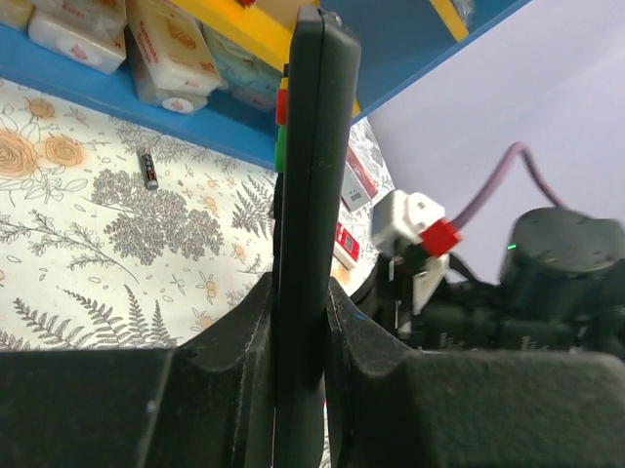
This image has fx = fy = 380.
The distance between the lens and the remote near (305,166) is 7.7 cm.
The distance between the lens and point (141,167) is 35.5 cm.
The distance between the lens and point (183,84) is 36.7 cm.
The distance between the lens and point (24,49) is 30.2 cm.
